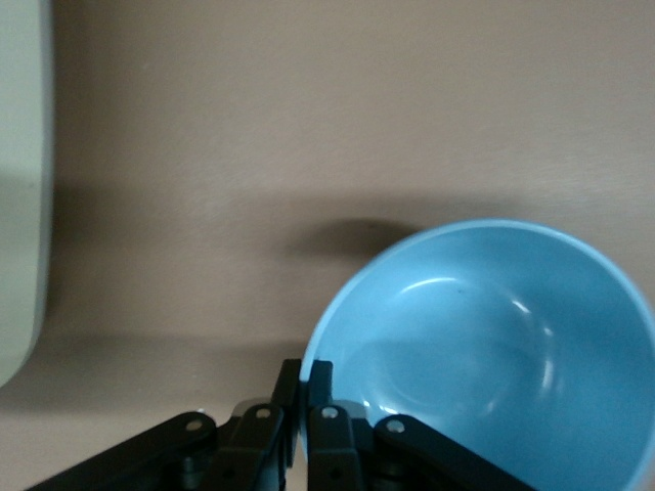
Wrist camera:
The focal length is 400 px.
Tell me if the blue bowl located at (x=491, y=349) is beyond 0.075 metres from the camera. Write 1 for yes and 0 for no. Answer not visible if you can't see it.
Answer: 1
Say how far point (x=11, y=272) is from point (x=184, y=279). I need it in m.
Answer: 0.064
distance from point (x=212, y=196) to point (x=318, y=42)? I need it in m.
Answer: 0.084
